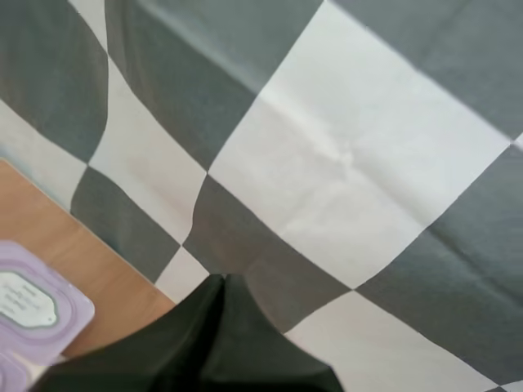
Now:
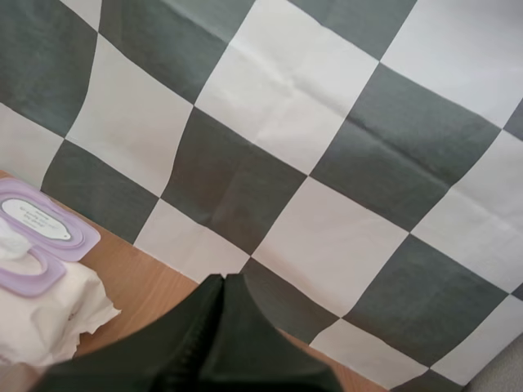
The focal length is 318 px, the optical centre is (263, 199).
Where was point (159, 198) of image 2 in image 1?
[181, 245]
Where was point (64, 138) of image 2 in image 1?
[88, 164]
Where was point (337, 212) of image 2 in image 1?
[390, 337]
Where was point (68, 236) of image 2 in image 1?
[53, 318]
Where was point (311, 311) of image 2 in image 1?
out of view
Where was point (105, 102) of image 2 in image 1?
[122, 135]
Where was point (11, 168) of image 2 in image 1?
[46, 186]
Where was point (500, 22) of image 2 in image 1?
out of view
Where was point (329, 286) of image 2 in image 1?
out of view
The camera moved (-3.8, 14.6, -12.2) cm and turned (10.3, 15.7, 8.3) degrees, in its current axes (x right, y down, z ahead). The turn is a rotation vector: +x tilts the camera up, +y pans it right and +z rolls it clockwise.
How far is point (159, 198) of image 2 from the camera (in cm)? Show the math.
In image 1: (181, 245)
Lens distortion: small
Without the rotation = (181, 245) rotated by (-10.3, -15.7, -8.3) degrees = (85, 336)
Parallax in y = 336 - 198 = 138 px
Pixels from centre = 336 - 199 = 137 px
Depth = (focal length * move down - pixels from centre * move ahead) / parallax = (318 * 14.6 - 137 * (-12.2)) / 138 = (4642.8 - (-1671.4)) / 138 = 6314.2 / 138 = 45.8 cm
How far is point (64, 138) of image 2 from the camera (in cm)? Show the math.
In image 1: (88, 164)
Lens distortion: small
Without the rotation = (88, 164) rotated by (-10.3, -15.7, -8.3) degrees = (-50, 259)
Parallax in y = 259 - 138 = 121 px
Pixels from centre = 259 - 199 = 60 px
Depth = (focal length * move down - pixels from centre * move ahead) / parallax = (318 * 14.6 - 60 * (-12.2)) / 121 = (4642.8 - (-732)) / 121 = 5374.8 / 121 = 44.4 cm
